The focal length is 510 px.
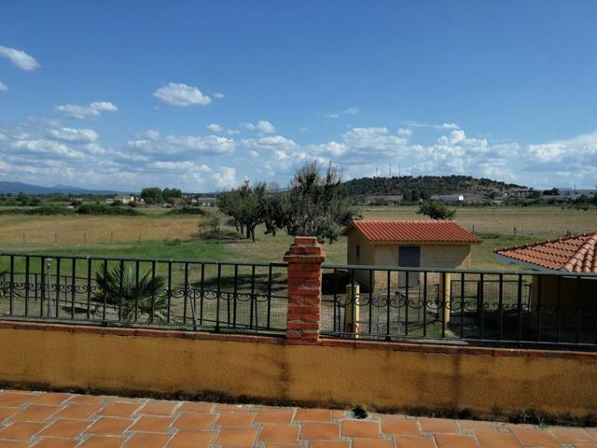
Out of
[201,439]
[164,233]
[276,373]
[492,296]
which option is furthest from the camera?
[164,233]

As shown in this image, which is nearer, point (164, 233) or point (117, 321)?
point (117, 321)

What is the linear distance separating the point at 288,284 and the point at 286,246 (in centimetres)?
3471

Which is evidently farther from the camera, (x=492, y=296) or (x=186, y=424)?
(x=492, y=296)

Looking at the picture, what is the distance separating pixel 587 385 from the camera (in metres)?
4.21

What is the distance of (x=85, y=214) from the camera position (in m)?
71.3

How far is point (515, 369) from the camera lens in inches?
167

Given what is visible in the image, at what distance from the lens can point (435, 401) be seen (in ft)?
14.2

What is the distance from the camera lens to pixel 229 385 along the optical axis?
14.8ft

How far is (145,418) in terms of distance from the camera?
4145mm

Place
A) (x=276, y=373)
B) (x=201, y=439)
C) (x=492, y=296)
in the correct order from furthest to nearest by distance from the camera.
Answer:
(x=492, y=296), (x=276, y=373), (x=201, y=439)

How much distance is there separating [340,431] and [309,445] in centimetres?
36

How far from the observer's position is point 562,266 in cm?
915

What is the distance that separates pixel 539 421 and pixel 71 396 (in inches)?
160

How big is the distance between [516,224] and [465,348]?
59.4 meters

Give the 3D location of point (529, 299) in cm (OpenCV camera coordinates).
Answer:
(649, 211, 1430)

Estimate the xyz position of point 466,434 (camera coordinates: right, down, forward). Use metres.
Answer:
(1.32, 1.65, 3.99)

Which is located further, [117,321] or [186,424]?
[117,321]

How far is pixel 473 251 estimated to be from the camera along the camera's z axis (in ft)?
104

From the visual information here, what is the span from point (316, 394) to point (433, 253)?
1694cm

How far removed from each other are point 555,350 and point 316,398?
2.08 meters

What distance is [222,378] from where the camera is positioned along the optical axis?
4.52 meters

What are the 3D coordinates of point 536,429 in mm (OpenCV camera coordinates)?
(1926, 1662, 4109)
